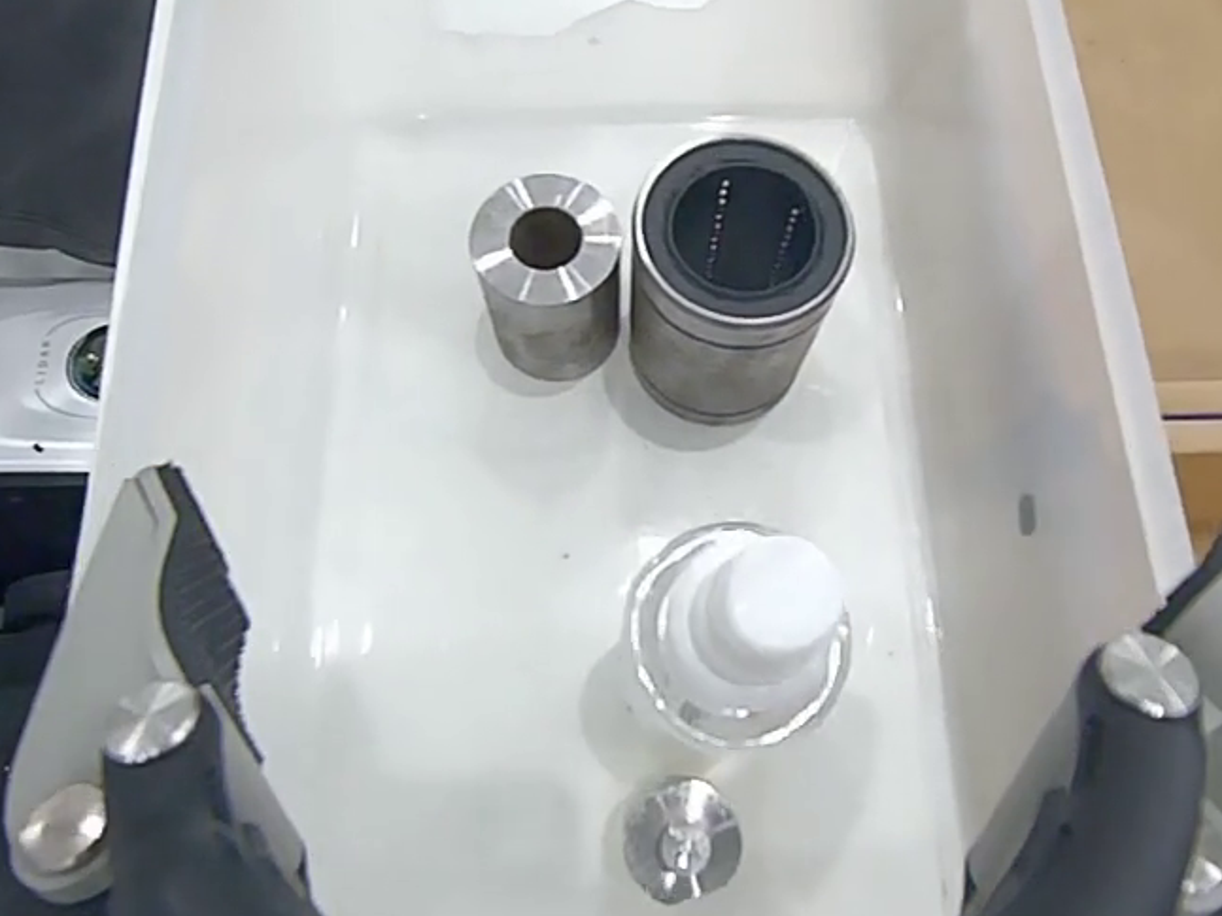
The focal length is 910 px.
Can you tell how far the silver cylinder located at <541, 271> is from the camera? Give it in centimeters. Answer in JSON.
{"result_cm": 23}
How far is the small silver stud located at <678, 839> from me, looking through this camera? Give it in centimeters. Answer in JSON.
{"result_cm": 18}
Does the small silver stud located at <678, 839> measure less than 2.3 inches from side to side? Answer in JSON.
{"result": true}
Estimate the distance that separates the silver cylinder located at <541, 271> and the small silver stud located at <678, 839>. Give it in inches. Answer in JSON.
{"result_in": 5}
